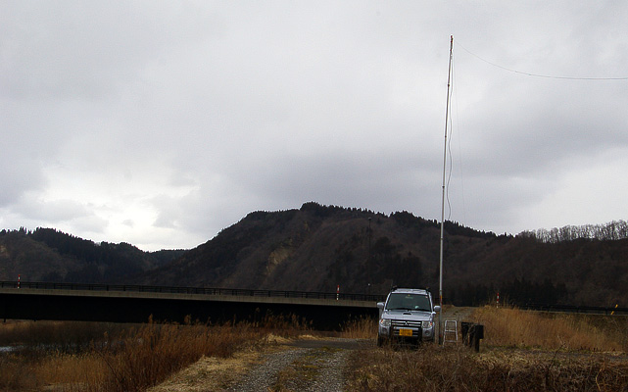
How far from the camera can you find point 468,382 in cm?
911

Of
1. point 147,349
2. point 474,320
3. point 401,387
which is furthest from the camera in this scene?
point 474,320

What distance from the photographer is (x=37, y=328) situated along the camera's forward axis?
52.1 meters

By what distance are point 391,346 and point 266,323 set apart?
9447 millimetres

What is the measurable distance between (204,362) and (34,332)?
4764 centimetres

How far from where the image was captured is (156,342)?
1166 cm

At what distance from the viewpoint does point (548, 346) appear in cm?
1941

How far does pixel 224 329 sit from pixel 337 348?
432cm

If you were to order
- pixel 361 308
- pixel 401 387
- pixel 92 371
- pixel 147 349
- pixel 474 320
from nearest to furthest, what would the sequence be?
pixel 401 387 < pixel 147 349 < pixel 92 371 < pixel 474 320 < pixel 361 308

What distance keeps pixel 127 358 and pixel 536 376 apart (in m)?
7.77

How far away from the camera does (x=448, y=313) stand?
36.2 m

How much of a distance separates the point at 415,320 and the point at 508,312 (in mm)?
13306

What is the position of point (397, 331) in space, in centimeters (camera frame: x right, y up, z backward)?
(267, -436, -1648)

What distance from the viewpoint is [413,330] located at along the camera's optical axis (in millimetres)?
16484

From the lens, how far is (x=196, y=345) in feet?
42.0

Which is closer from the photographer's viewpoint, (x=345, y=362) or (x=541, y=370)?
(x=541, y=370)

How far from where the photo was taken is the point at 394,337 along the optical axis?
16453mm

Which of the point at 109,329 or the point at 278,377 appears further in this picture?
the point at 109,329

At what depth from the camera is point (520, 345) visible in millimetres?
19312

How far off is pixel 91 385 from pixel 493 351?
11.2 meters

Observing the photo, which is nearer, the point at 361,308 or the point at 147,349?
the point at 147,349

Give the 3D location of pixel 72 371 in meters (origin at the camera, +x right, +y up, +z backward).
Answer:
(-8.87, -6.47, -18.89)

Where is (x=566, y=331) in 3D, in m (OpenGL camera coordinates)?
(11.91, -6.40, -24.20)
